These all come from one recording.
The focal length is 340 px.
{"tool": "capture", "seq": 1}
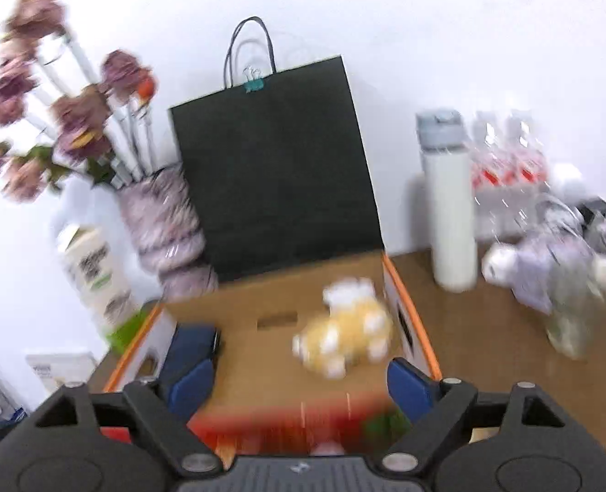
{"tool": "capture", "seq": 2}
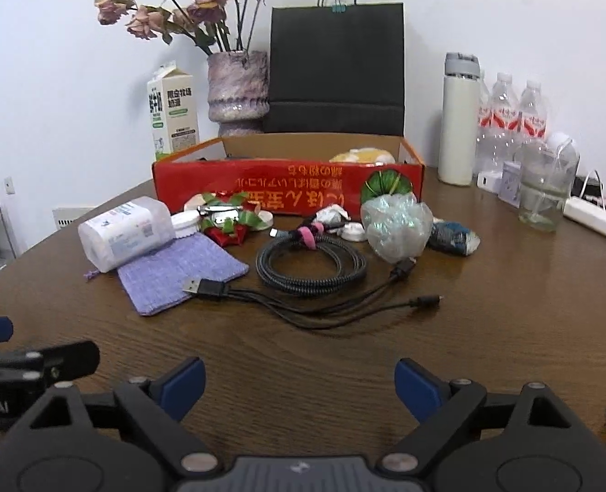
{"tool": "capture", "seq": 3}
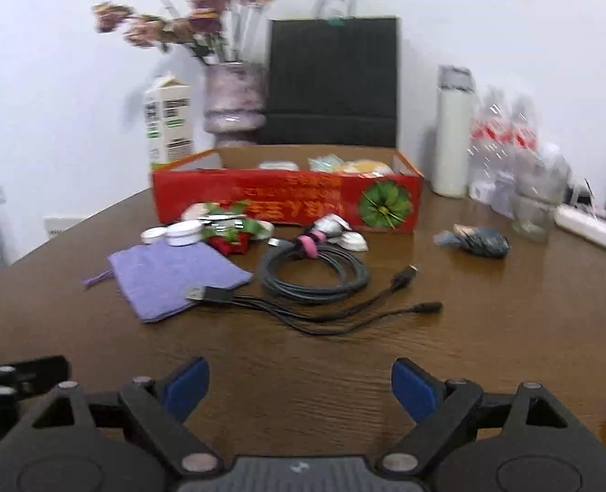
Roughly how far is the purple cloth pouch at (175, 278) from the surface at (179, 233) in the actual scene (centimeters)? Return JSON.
{"answer_cm": 6.2}
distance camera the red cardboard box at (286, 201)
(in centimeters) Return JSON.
{"answer_cm": 38.0}
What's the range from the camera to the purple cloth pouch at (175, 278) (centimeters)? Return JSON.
{"answer_cm": 27.8}
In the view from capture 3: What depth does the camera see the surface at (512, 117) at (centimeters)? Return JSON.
{"answer_cm": 56.7}
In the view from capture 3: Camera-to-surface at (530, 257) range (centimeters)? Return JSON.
{"answer_cm": 33.2}
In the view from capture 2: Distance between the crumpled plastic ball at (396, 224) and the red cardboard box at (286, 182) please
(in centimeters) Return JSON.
{"answer_cm": 14.5}
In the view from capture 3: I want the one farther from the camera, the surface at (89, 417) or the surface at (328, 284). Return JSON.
{"answer": "surface at (328, 284)"}
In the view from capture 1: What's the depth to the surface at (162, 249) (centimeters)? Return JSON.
{"answer_cm": 48.3}
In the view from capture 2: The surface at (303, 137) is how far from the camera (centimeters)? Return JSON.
{"answer_cm": 55.9}
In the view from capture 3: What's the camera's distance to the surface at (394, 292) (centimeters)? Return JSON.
{"answer_cm": 26.4}
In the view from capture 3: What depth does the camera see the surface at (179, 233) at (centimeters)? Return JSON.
{"answer_cm": 32.3}
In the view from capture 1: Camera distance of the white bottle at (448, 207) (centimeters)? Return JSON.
{"answer_cm": 38.6}
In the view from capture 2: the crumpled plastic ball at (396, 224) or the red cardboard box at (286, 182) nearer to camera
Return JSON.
{"answer": "crumpled plastic ball"}
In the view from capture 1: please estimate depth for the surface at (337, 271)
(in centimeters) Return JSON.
{"answer_cm": 42.7}
